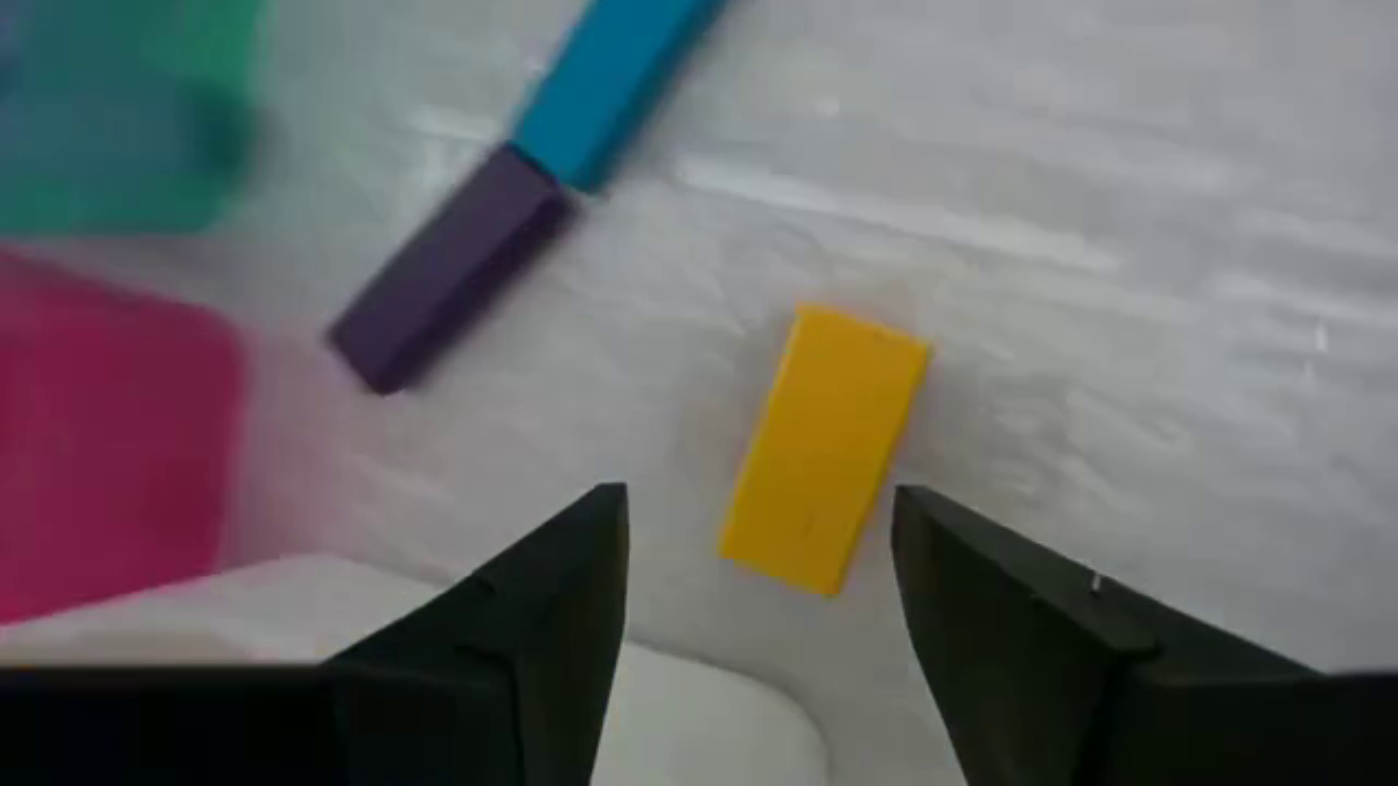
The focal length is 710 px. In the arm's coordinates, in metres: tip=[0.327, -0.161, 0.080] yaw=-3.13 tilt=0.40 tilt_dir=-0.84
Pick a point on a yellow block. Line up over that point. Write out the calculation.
Yellow block: at (824, 446)
Spot straight below the gripper: (807, 461)
Error right in the image ~ 0.003 m
Error up in the image ~ 0.004 m
Image right, in the arm's axes = (cos(yaw), sin(yaw)) = (cos(-3.13), sin(-3.13)) = (-1.000, -0.012)
Image up, in the arm's axes = (-sin(yaw), cos(yaw)) = (0.012, -1.000)
Move = error right * image right + error up * image up = 0.003 * (-1.000, -0.012) + 0.004 * (0.012, -1.000) = (-0.003, -0.004) m
Goal = tip + move = (0.327, -0.161) + (-0.003, -0.004) = (0.324, -0.165) m
Distance to move = sqrt((-0.003)**2 + (-0.004)**2) = 0.005 m
Lined up before moving (within 0.02 m)? 0.005 < 0.02, so yes
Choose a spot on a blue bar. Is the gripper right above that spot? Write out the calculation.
Blue bar: at (614, 90)
Spot straight below the gripper: (807, 461)
Error right in the image ~ -0.051 m
Error up in the image ~ 0.091 m
Image right, in the arm's axes = (cos(yaw), sin(yaw)) = (cos(-3.13), sin(-3.13)) = (-1.000, -0.012)
Image up, in the arm's axes = (-sin(yaw), cos(yaw)) = (0.012, -1.000)
Move = error right * image right + error up * image up = -0.051 * (-1.000, -0.012) + 0.091 * (0.012, -1.000) = (0.052, -0.090) m
Goal = tip + move = (0.327, -0.161) + (0.052, -0.090) = (0.379, -0.251) m
Distance to move = sqrt(0.052**2 + (-0.090)**2) = 0.104 m
Lined up (within 0.02 m)? 0.104 >= 0.02, so no
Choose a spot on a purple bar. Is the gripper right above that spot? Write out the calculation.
Purple bar: at (448, 269)
Spot straight below the gripper: (807, 461)
Error right in the image ~ -0.099 m
Error up in the image ~ 0.047 m
Image right, in the arm's axes = (cos(yaw), sin(yaw)) = (cos(-3.13), sin(-3.13)) = (-1.000, -0.012)
Image up, in the arm's axes = (-sin(yaw), cos(yaw)) = (0.012, -1.000)
Move = error right * image right + error up * image up = -0.099 * (-1.000, -0.012) + 0.047 * (0.012, -1.000) = (0.100, -0.046) m
Goal = tip + move = (0.327, -0.161) + (0.100, -0.046) = (0.427, -0.207) m
Distance to move = sqrt(0.100**2 + (-0.046)**2) = 0.110 m
Lined up (within 0.02 m)? 0.110 >= 0.02, so no
